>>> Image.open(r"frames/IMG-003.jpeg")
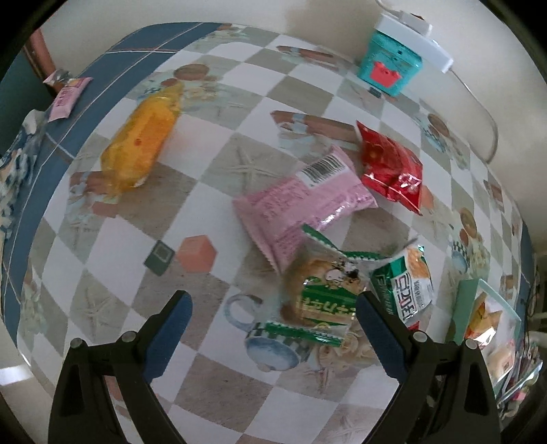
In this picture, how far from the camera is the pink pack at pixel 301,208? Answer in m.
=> 0.134 m.
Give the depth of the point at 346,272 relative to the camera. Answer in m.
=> 0.129 m.
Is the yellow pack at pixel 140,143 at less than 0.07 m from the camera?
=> No.
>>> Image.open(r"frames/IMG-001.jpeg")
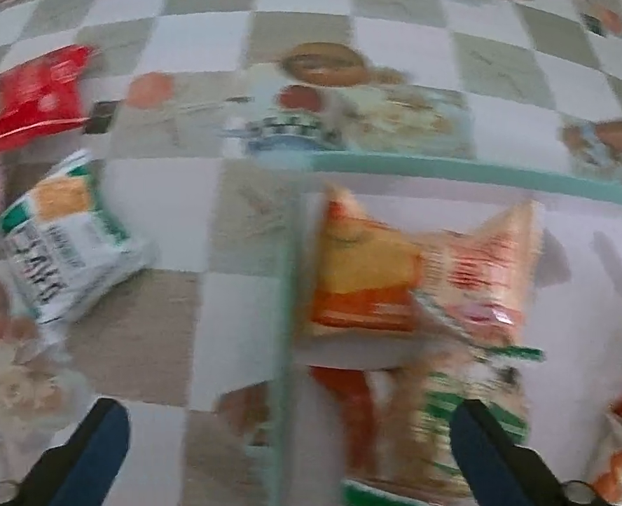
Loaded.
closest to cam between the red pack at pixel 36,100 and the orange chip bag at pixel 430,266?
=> The orange chip bag.
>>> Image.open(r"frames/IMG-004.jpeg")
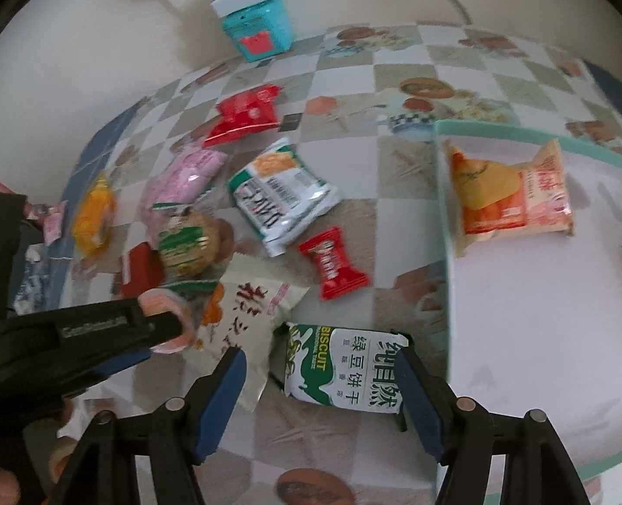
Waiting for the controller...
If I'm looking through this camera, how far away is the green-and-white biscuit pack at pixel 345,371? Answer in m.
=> 0.120 m.
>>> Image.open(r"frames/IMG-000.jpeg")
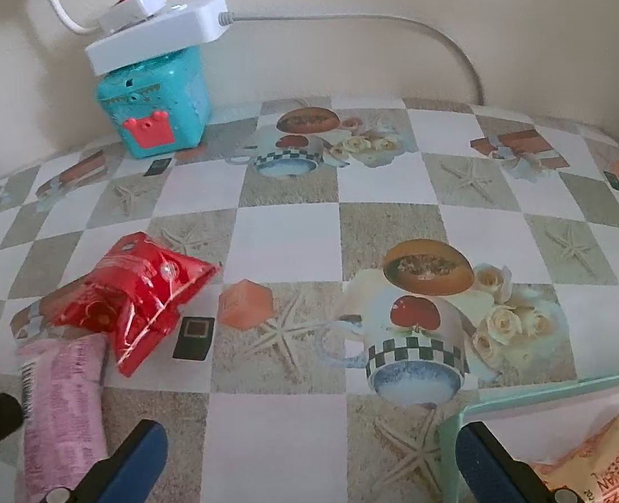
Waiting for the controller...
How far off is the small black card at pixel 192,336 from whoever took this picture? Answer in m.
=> 0.172 m.
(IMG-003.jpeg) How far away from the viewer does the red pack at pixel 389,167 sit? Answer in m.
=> 0.150 m.
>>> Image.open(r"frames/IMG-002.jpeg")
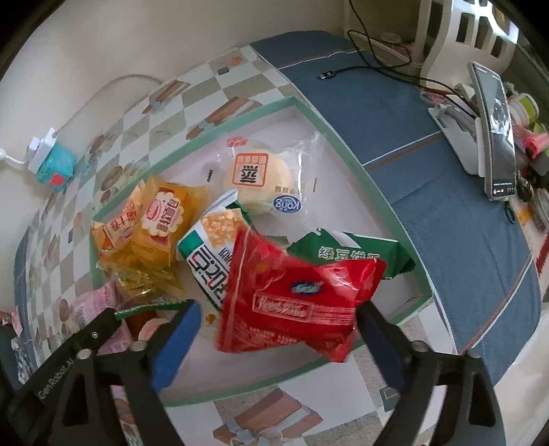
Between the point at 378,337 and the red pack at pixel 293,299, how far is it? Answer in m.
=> 0.046 m.
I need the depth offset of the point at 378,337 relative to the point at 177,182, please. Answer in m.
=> -0.151 m.
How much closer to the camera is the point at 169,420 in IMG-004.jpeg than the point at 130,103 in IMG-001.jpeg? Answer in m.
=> 0.165 m.
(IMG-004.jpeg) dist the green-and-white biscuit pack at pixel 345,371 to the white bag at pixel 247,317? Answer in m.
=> 0.065 m.
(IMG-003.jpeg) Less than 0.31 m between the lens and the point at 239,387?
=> Yes.
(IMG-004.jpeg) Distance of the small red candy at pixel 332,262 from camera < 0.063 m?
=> No.
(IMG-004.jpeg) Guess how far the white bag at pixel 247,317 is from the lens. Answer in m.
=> 0.151 m.
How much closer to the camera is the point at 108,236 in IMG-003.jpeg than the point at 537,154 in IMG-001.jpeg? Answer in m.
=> 0.074 m.
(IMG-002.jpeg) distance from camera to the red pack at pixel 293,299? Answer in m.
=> 0.101 m.
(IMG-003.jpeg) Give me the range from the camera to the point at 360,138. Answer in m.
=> 0.197 m.
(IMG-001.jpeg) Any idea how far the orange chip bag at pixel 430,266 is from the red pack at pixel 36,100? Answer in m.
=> 0.208 m.
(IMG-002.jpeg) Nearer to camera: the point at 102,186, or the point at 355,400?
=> The point at 355,400.
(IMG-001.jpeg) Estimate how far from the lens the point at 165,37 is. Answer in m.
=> 0.247 m.
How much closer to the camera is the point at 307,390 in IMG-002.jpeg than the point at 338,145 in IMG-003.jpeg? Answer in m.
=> 0.060 m.
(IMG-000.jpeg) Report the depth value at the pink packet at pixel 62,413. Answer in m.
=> 0.120 m.
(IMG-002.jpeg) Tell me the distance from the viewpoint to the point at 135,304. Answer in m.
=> 0.143 m.
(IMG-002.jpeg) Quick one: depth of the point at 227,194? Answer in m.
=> 0.149 m.
